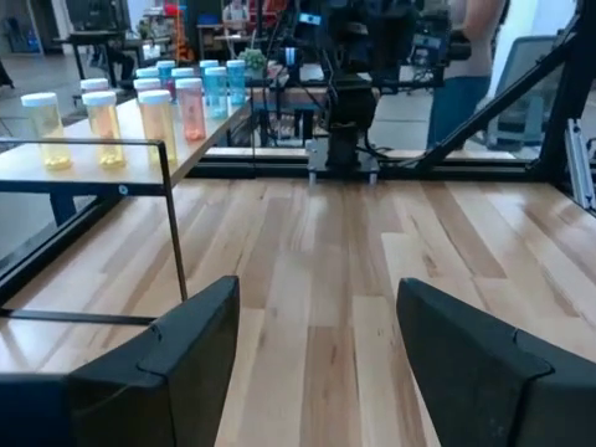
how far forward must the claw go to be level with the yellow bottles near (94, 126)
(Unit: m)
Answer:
roughly 0.250 m
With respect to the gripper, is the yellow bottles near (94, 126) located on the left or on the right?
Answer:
left
